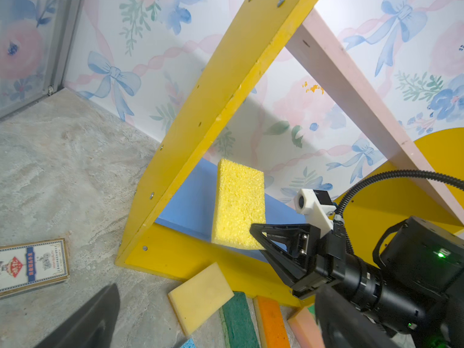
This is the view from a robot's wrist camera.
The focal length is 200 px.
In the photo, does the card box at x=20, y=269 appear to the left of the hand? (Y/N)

Y

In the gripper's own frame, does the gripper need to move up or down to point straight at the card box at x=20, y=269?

down

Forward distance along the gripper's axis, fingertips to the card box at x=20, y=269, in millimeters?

126 mm

